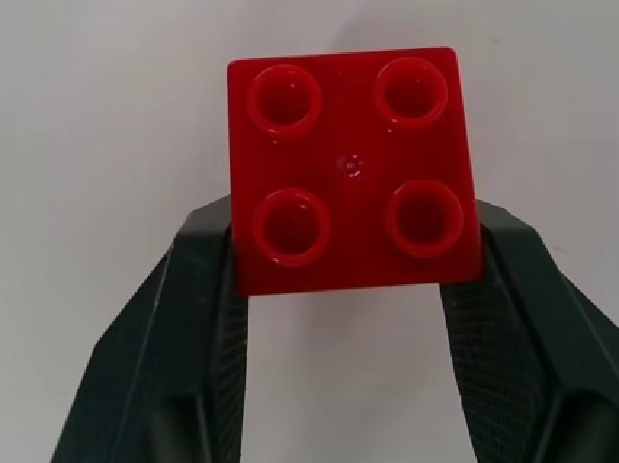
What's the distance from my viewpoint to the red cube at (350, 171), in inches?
3.1

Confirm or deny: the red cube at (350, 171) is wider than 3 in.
No.

